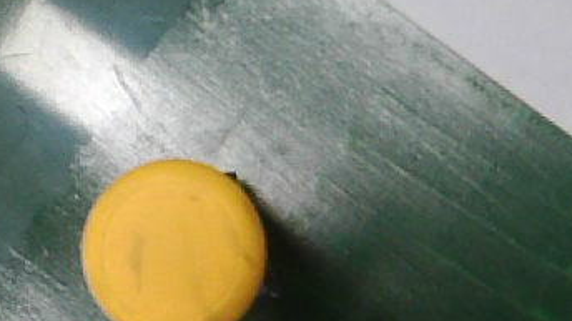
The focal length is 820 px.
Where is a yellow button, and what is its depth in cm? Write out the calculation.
Position in the image: (173, 235)
Endpoints: (82, 252), (265, 252)
Size in the image = 265 - 82 = 183 px
Physical size ~ 3.6 cm
Distance = focal length * physical size / size in the image = 820 * 3.6 / 183 = 16.1 cm
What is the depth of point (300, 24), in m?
0.240
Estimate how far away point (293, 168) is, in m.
0.239
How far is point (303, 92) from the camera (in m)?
0.239
